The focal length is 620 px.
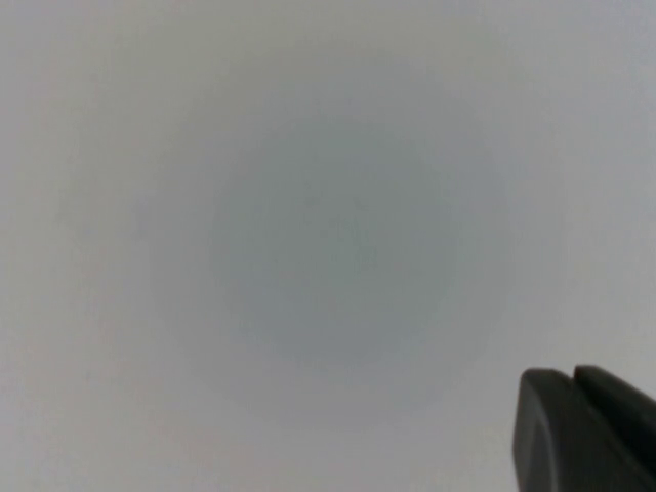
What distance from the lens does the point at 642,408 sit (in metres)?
0.09

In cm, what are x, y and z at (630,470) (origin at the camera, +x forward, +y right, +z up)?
(7.7, 3.8, -2.7)

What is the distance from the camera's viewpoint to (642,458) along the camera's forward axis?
85 mm

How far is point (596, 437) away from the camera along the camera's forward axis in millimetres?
85

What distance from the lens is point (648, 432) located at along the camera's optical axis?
3.42 inches

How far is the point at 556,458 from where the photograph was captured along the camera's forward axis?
0.08m

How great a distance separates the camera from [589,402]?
9.5cm

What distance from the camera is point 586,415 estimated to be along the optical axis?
0.09 meters

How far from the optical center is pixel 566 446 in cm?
8.3

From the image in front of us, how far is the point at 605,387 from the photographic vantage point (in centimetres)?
10.0
